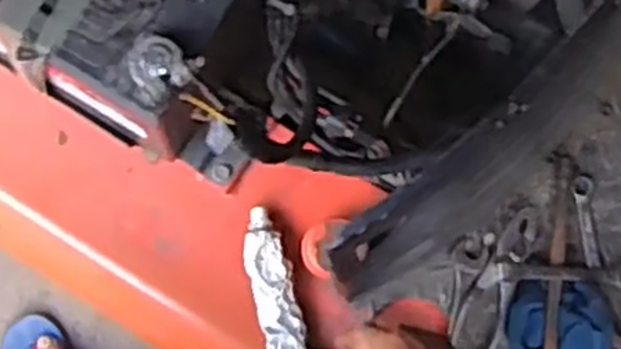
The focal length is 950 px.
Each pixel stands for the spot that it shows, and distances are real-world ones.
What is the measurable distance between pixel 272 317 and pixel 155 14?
11.22 inches

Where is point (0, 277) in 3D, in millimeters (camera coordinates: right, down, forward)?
(-430, 143, 1317)

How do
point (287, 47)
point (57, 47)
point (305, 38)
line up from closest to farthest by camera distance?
point (57, 47) < point (287, 47) < point (305, 38)

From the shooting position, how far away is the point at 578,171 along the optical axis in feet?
2.620

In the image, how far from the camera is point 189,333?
2.584 ft

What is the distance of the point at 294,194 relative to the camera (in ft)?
2.592

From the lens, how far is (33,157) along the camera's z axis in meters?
0.779

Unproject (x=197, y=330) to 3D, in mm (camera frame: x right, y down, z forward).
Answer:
(-94, 130, 787)

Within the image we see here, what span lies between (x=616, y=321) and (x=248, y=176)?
12.64 inches

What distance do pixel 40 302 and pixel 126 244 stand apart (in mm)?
584

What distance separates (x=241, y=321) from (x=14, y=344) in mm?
638

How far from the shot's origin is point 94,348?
1326mm

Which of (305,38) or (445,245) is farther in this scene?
(305,38)

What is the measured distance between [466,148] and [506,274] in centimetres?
21.4

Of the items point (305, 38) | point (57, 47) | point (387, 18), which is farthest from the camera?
point (305, 38)

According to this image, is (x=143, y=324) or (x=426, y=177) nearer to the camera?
(x=426, y=177)

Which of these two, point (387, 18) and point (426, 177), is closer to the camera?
point (426, 177)

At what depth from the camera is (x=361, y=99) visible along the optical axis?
89.6 centimetres

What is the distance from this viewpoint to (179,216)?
787 mm

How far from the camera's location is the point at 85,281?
79.5 centimetres

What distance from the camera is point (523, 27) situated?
910 millimetres

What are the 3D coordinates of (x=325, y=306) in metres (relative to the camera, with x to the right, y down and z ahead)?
(0.012, 0.109, 0.778)

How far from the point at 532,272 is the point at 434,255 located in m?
0.080
